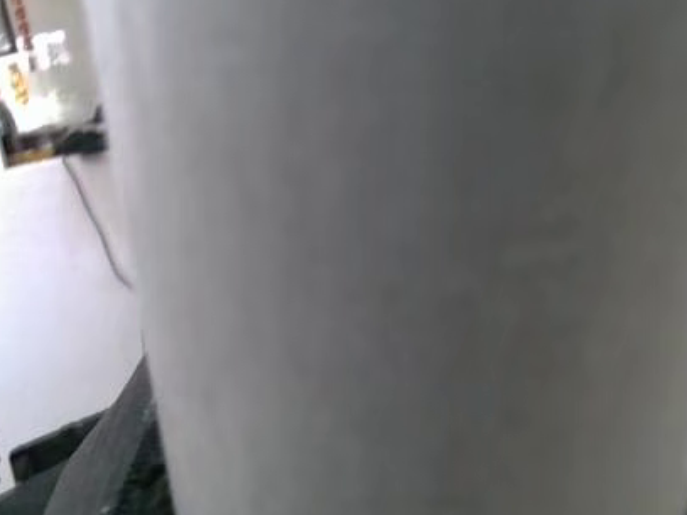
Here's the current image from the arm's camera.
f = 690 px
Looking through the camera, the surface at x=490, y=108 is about 1.8in away.
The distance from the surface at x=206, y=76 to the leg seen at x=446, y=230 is 0.8in.
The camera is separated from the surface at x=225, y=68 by 1.8in.
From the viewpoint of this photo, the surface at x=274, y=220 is 1.9in away.
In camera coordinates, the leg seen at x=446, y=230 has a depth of 1.9in.
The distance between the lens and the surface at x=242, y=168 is 1.9in.
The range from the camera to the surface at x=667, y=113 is 1.8in.
